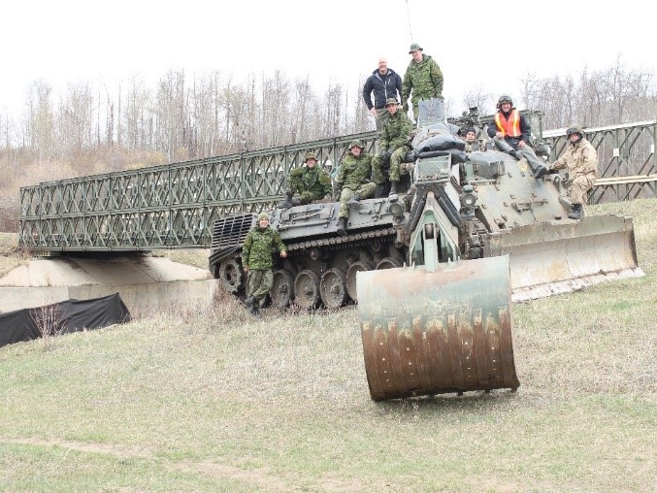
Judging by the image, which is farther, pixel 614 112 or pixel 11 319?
pixel 614 112

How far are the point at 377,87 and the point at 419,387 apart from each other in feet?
31.1

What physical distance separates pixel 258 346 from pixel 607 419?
6798 mm

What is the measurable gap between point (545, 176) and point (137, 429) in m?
9.55

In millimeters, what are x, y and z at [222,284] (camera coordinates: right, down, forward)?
(-2157, 782, 20029)

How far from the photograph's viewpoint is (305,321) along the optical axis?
16006 millimetres

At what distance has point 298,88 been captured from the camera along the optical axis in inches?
2453

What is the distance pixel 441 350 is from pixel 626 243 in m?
8.59

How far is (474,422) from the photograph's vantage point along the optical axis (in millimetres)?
8530

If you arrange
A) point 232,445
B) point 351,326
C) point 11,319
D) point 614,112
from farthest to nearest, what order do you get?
point 614,112 → point 11,319 → point 351,326 → point 232,445

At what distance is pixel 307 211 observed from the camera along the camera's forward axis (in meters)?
17.9

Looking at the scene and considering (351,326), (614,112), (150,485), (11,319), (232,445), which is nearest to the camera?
(150,485)

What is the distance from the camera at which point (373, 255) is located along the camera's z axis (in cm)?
1732

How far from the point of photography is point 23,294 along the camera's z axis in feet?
103

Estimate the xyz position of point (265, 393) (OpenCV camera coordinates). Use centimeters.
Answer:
(-71, 165, 1102)

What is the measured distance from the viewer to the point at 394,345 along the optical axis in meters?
8.44

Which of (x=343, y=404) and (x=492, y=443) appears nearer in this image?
(x=492, y=443)

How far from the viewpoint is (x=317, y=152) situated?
24.4 meters

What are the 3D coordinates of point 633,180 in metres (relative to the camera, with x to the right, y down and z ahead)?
(8.55, -1.87, 27.42)

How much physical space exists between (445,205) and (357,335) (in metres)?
4.44

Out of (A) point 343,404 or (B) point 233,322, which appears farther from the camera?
(B) point 233,322

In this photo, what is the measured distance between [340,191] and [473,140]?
2.76 m

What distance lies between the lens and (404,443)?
8078 mm
